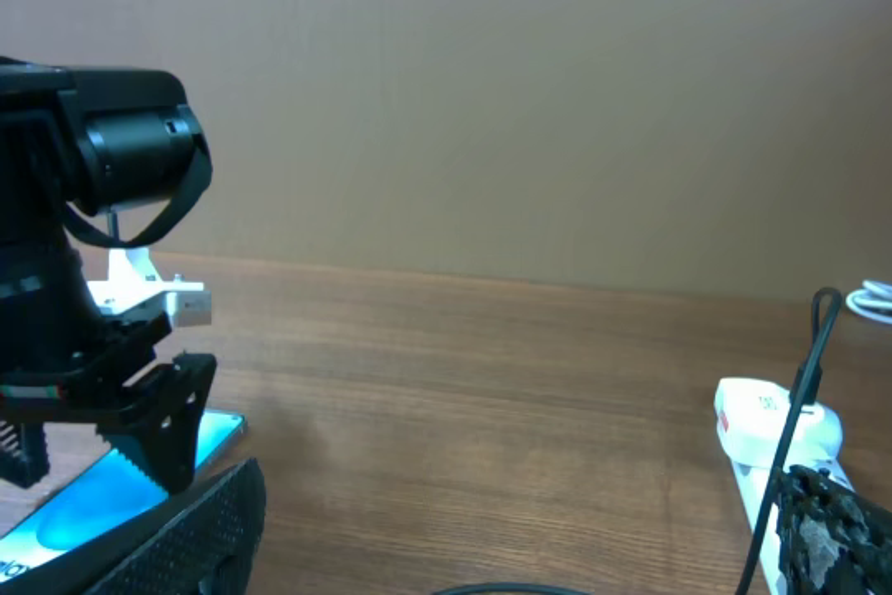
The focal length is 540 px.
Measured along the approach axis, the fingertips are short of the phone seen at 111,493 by 16.9 cm.
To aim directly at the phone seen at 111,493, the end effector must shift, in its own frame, down.
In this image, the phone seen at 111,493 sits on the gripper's left.
